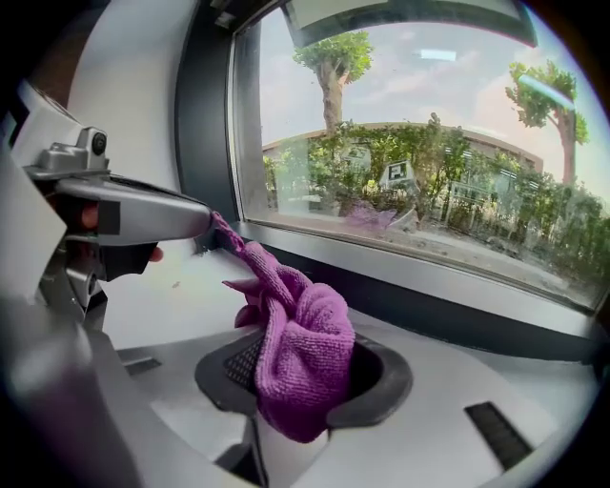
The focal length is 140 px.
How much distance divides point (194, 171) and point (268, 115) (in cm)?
19.8

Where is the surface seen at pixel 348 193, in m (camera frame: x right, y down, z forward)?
(0.068, -0.087, 0.212)

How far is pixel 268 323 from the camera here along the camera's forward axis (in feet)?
0.28

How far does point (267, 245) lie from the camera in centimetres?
21.2

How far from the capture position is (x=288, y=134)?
0.24 metres

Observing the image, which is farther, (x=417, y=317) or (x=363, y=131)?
(x=363, y=131)

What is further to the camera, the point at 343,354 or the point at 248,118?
the point at 248,118

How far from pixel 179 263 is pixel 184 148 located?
0.25 meters

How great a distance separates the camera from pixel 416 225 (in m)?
0.17

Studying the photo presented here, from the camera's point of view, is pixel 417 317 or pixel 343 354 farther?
pixel 417 317

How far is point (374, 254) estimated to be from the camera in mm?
171

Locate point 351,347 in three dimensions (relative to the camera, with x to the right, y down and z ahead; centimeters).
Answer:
(2.5, 5.3, 6.6)

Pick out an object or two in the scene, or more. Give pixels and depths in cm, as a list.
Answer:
- cloth [299, 352]: 6.8 cm

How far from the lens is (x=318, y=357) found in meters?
0.06

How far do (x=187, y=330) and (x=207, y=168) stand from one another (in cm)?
30.4

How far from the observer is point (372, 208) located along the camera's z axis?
19.7 centimetres

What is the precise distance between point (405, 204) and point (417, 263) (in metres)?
0.08

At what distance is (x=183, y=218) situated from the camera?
72 mm
